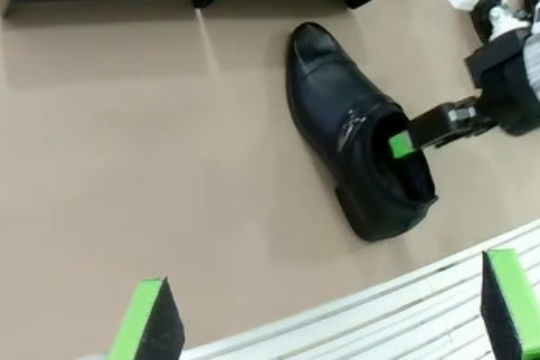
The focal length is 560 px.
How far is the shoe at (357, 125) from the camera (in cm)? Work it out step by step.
Physical span ≈ 10.2 cm
Opposite edges: (314, 149), (397, 104)
Span in the image = √((397 − 314)² + (149 − 104)²) = 94 px
Depth = focal length × physical span / span in the image = 560 × 10.2 / 94 = 60.8 cm
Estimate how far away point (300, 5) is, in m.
0.719
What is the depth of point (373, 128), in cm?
57.7
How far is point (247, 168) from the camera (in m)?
0.587
